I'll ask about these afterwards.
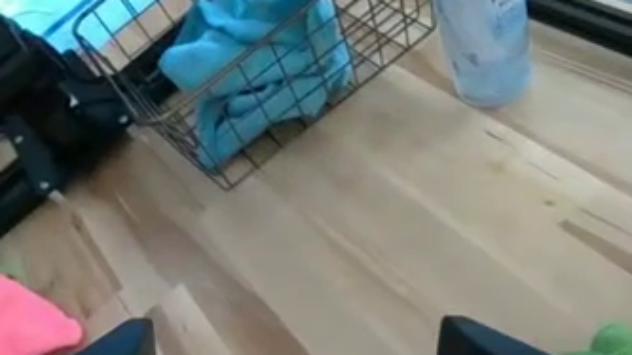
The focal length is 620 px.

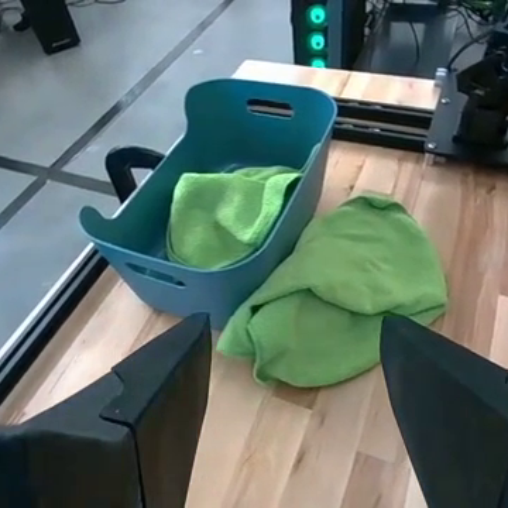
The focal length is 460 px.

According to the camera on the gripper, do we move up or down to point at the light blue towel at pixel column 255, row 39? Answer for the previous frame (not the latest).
Direction: up.

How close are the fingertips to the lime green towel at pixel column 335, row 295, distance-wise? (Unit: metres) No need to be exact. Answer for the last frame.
roughly 0.31 metres

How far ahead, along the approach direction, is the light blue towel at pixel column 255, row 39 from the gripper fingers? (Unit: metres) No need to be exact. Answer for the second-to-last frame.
Around 0.43 metres forward.

